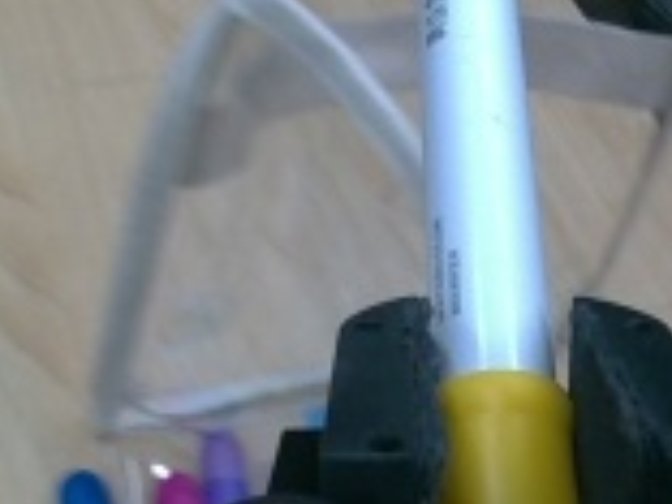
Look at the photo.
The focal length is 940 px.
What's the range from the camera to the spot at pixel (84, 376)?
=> 36.0 cm
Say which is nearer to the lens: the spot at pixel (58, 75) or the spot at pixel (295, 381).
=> the spot at pixel (295, 381)
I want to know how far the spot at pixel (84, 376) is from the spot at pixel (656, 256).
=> 27.5 cm
